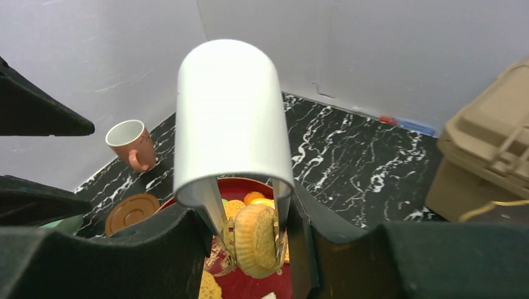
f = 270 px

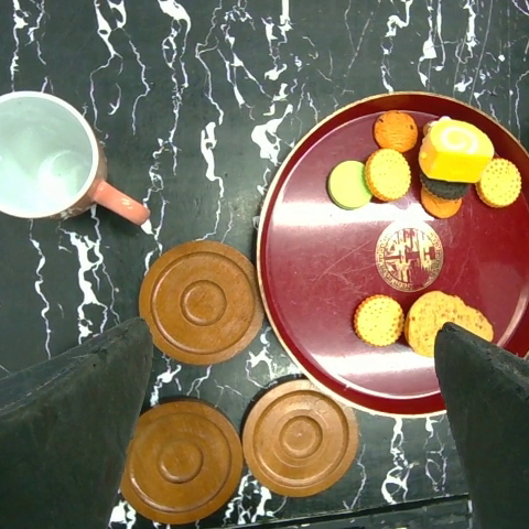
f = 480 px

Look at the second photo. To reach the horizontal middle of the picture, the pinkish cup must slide right.
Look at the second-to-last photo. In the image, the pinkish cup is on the left.
